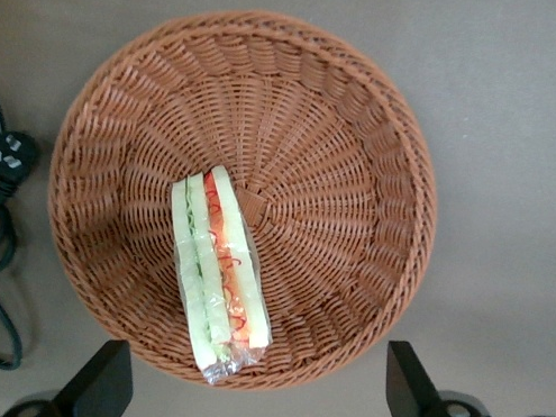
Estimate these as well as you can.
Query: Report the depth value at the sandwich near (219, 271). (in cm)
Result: 29.8 cm.
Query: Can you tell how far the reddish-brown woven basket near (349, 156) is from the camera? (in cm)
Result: 35.4 cm.
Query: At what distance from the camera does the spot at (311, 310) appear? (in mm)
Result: 387 mm.
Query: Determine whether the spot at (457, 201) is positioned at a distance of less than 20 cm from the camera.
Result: No.
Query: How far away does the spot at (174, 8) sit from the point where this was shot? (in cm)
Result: 34.9 cm.
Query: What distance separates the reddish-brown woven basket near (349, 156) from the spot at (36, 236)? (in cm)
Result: 28.8 cm.
